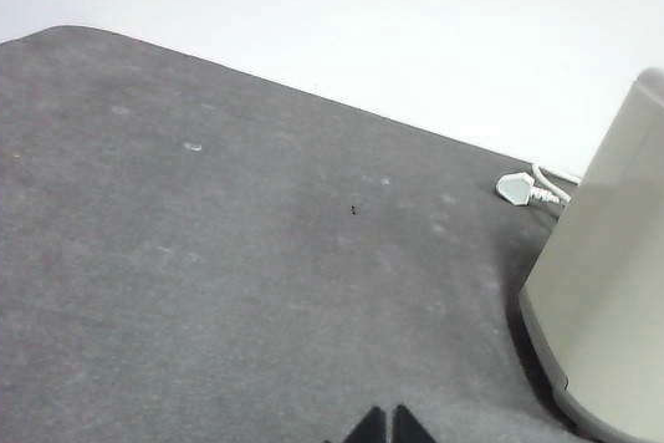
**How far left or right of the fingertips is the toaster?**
right 12.8 centimeters

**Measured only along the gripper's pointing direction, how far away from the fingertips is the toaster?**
15.2 centimeters

